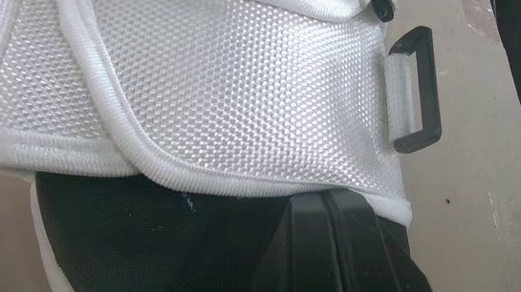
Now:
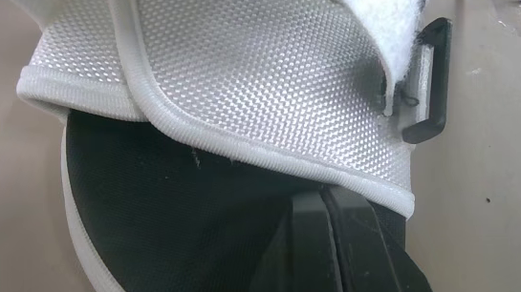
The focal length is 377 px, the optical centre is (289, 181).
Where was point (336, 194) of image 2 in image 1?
on the gripper
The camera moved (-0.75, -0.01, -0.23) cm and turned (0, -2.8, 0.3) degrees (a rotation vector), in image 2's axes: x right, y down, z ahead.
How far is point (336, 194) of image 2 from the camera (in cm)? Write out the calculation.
Match in image 1: it moves with the camera, so can't triangulate
Estimated depth ≈ 8.8 cm
